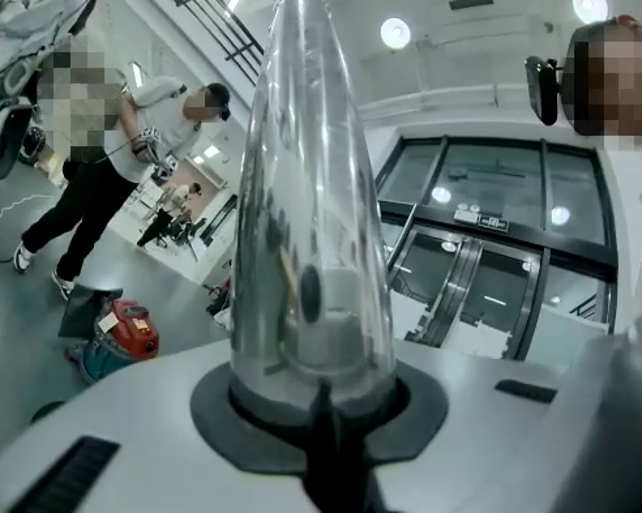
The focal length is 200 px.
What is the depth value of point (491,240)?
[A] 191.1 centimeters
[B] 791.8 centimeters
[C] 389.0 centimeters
[A]
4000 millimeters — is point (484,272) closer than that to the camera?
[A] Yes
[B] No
[A]
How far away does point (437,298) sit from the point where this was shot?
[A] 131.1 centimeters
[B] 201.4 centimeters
[B]
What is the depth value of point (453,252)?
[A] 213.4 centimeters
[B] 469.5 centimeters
[A]
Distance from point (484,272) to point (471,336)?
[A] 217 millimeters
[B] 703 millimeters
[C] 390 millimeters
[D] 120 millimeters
[B]
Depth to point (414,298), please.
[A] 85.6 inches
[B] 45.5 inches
[A]
